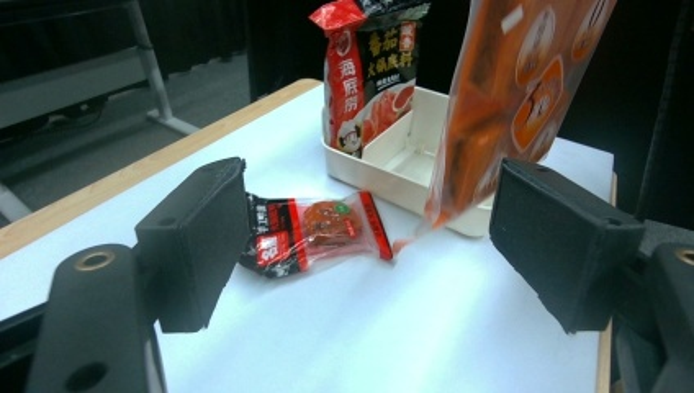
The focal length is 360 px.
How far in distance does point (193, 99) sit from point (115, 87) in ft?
1.689

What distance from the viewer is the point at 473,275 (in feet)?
1.146

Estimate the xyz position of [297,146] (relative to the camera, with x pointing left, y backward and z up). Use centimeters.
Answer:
(7.3, -52.2, 7.4)

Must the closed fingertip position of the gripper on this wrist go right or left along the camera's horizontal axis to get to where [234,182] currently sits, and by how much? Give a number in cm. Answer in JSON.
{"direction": "left", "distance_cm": 3.4}

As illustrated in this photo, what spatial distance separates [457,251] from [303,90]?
0.472 m

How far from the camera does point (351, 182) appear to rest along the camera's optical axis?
440mm

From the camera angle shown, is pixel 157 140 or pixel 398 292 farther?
pixel 157 140

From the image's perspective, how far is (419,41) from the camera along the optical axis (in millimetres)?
431

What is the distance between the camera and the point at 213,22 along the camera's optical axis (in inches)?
93.50

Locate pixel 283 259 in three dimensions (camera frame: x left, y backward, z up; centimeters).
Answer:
(5.9, -33.4, -5.9)

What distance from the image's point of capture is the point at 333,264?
353mm

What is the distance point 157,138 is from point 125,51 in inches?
16.14

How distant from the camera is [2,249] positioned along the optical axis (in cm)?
36.2

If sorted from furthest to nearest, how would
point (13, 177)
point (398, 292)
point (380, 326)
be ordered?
point (13, 177) > point (398, 292) > point (380, 326)

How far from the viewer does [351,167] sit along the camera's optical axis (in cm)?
42.0

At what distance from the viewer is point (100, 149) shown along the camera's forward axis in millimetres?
1679

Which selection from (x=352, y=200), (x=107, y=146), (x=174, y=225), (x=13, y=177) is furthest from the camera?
(x=107, y=146)

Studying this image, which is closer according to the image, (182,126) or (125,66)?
(125,66)

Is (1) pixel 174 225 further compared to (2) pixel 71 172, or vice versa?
(2) pixel 71 172

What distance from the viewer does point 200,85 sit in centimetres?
225.8

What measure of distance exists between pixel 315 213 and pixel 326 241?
1.63 inches

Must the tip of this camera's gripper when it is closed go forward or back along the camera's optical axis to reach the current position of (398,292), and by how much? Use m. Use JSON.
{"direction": "forward", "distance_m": 0.223}

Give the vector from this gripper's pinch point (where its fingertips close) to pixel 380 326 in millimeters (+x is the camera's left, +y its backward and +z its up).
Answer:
(-24, -195, -115)

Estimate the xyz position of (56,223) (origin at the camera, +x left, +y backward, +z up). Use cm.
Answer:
(32.2, -39.1, -2.9)

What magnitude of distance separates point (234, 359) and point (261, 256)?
0.095 metres

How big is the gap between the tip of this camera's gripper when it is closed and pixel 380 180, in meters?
0.301

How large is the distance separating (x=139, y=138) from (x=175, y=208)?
199.0 cm
